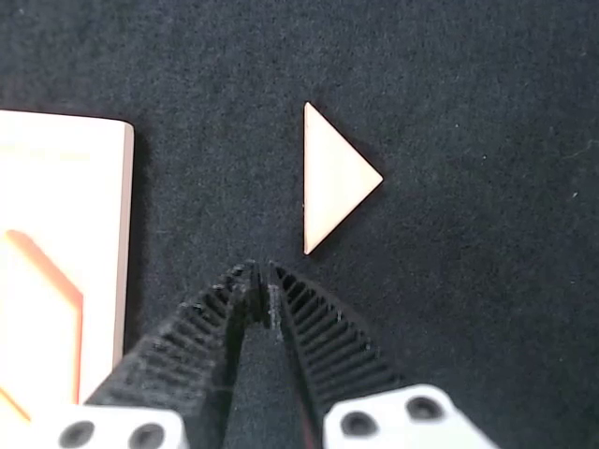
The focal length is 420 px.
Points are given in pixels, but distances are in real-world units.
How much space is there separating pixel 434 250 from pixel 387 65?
65mm

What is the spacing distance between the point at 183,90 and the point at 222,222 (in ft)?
0.150

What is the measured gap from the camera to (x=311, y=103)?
144 millimetres

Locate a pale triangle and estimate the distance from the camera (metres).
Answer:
(331, 178), 0.136 metres

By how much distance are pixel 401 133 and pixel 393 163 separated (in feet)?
0.035

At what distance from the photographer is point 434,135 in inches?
5.77

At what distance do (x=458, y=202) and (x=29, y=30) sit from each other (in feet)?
0.511

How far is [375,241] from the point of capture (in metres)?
0.147

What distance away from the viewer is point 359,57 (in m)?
0.145

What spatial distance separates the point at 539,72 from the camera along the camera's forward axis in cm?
14.8

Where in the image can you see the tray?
(84, 168)

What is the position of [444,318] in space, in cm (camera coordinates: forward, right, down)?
(14.8, 5.2, 3.5)

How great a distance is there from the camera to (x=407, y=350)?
148 millimetres

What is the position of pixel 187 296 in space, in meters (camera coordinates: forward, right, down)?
(0.144, -0.036, 0.027)

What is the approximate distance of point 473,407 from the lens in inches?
5.89

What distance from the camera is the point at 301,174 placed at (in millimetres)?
144
